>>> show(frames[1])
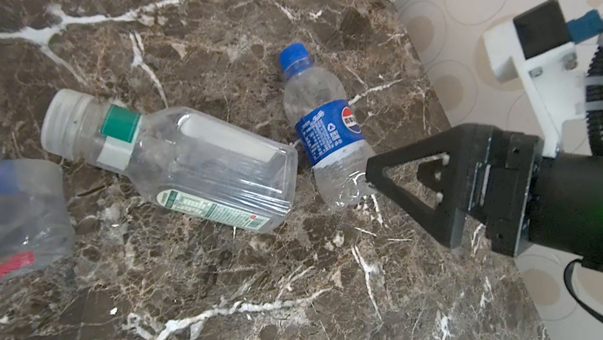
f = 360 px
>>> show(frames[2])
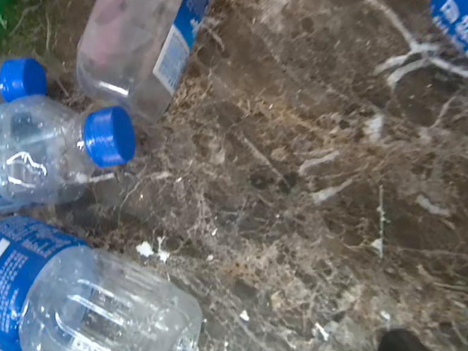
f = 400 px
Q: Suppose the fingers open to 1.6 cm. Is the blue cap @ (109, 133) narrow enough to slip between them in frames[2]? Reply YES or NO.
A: NO
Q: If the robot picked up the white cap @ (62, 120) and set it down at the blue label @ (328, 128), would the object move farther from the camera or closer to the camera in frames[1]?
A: farther
